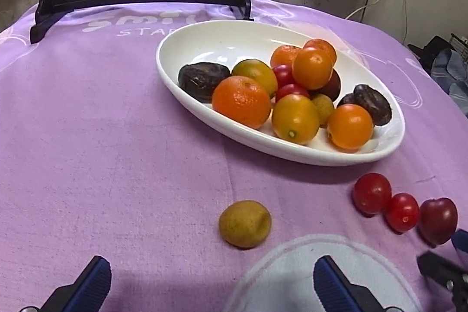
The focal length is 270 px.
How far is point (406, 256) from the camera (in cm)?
15.8
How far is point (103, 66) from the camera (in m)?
0.251
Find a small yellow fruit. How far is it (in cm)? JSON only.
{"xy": [245, 222], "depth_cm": 13.9}
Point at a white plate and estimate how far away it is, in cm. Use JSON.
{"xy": [226, 42], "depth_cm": 28.9}
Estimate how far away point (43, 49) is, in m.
0.274
